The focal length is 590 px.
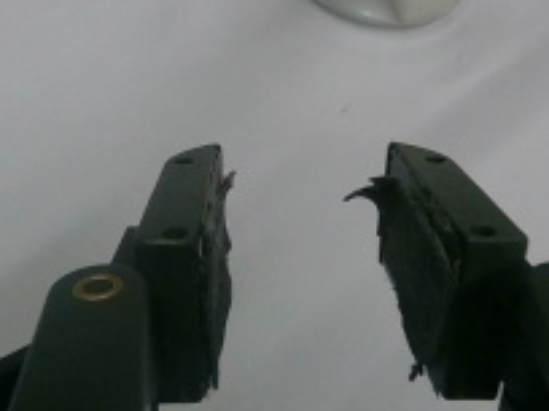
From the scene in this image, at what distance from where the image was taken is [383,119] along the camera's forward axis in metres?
0.196

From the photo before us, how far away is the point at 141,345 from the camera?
0.211 feet

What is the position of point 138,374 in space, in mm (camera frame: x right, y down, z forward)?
(-14, 18, 60)

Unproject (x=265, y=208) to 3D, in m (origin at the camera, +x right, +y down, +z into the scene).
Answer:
(-0.003, 0.001, 0.177)

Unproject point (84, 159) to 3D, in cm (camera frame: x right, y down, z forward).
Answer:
(-5.6, -1.4, 17.2)

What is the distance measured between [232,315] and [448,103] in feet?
0.347

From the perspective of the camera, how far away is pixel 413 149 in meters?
0.107

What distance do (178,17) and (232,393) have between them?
4.83 inches

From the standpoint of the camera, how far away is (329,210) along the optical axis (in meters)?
0.181

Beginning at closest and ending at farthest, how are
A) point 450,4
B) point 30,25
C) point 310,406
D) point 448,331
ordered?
point 448,331
point 310,406
point 30,25
point 450,4

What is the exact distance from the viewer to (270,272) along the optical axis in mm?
170

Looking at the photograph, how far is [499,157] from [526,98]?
1.13 inches

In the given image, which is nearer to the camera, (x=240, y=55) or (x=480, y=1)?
(x=240, y=55)

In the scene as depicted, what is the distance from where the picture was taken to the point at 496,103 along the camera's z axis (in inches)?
8.17

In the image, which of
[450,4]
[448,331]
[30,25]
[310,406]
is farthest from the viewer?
[450,4]

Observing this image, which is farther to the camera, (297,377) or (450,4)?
(450,4)

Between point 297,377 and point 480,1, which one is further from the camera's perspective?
point 480,1

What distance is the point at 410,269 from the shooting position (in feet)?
0.305

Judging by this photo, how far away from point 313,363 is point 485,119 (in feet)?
0.346

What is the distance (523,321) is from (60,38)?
0.165 meters

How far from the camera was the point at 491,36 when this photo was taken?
218mm

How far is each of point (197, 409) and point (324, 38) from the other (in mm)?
129

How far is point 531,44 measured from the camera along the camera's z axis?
22.1 cm
